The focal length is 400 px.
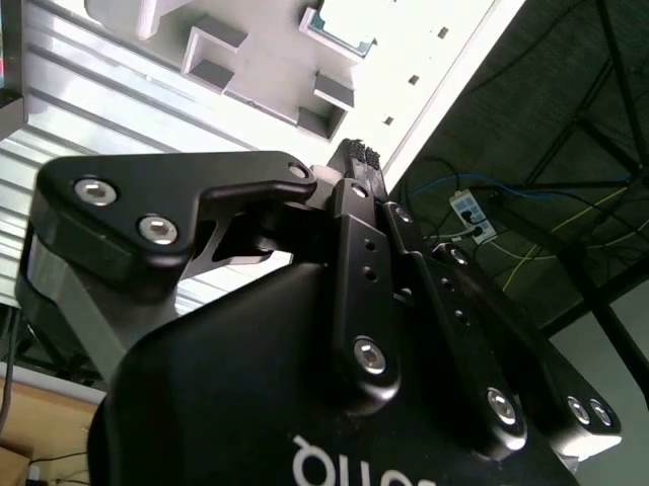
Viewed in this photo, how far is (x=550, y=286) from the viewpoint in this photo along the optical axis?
5.091ft

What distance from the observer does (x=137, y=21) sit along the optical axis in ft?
0.59

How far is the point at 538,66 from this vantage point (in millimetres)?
1074

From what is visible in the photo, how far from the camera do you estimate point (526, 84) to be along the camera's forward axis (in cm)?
110.5

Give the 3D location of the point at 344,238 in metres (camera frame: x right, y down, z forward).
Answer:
(0.005, -0.001, 0.099)

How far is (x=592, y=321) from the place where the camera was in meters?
1.54

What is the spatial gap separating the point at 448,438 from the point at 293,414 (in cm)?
3.1

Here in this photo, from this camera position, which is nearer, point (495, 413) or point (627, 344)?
point (495, 413)

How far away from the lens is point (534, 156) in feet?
4.04

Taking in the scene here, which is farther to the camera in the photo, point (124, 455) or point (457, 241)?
point (457, 241)

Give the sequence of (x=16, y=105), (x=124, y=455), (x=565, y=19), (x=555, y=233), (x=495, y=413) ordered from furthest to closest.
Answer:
(x=555, y=233) > (x=565, y=19) > (x=16, y=105) > (x=495, y=413) > (x=124, y=455)

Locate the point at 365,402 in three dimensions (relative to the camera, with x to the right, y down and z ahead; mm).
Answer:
(7, 26, 66)

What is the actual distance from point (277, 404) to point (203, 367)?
13 mm

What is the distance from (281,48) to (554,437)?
1.015ft

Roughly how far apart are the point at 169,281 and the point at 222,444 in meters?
0.03

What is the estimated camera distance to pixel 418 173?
129.6 centimetres

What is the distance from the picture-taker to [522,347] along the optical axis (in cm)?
10.5

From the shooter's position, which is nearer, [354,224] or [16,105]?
[354,224]

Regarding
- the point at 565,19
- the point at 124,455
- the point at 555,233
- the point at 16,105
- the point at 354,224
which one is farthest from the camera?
the point at 555,233

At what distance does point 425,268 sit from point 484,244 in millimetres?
1453

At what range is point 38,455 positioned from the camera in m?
1.13

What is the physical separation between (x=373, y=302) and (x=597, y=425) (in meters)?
0.06

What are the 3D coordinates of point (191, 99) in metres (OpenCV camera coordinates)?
(-0.115, -0.124, 0.351)
